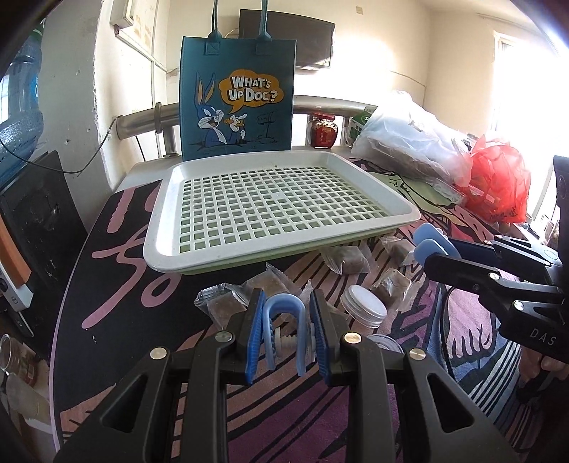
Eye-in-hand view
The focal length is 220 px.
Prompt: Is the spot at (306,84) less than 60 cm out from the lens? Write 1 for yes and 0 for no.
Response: 0

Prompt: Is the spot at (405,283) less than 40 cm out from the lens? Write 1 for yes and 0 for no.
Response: 1

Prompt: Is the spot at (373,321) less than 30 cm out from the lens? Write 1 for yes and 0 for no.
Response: 1

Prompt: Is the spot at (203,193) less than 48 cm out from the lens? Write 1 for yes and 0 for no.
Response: 1

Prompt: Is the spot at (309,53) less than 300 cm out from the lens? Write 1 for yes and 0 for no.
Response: 1

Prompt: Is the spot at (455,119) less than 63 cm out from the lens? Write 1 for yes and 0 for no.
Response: 0

